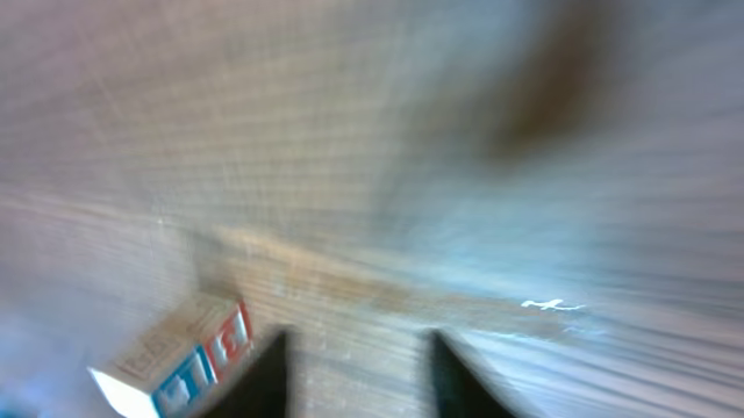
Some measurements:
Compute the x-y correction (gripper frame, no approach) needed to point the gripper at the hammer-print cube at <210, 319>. 0.079 metres to the left and 0.057 metres down
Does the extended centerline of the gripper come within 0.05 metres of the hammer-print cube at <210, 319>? no
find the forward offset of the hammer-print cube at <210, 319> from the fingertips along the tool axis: 0.074 metres
